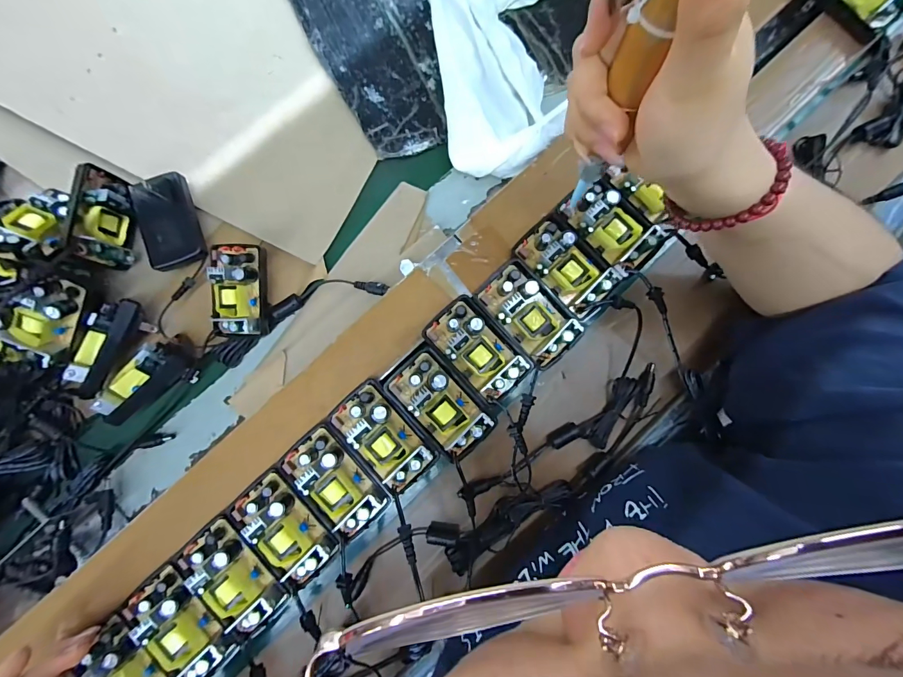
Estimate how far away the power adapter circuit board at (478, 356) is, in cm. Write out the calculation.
Endpoints: (439, 313), (517, 394)
True size ≈ 8.6 cm
Apparent size = sqrt((517 - 439)^2 + (394 - 313)^2) = 112 px
Focal length ≈ 390 px
Depth = focal length * true size / apparent size = 390 * 8.6 / 112 = 29.9 cm
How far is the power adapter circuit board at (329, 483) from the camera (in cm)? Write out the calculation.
Endpoints: (295, 445), (369, 524)
True size ≈ 8.0 cm
Apparent size = sqrt((369 - 295)^2 + (524 - 445)^2) = 108 px
Depth = focal length * true size / apparent size = 390 * 8.0 / 108 = 28.9 cm
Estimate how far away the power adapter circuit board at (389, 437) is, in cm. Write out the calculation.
Endpoints: (347, 397), (417, 479)
True size ≈ 8.0 cm
Apparent size = sqrt((417 - 347)^2 + (479 - 397)^2) = 108 px
Depth = focal length * true size / apparent size = 390 * 8.0 / 108 = 28.9 cm
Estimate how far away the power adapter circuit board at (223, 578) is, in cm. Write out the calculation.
Endpoints: (193, 538), (266, 626)
True size ≈ 8.2 cm
Apparent size = sqrt((266 - 193)^2 + (626 - 538)^2) = 114 px
Depth = focal length * true size / apparent size = 390 * 8.2 / 114 = 28.1 cm
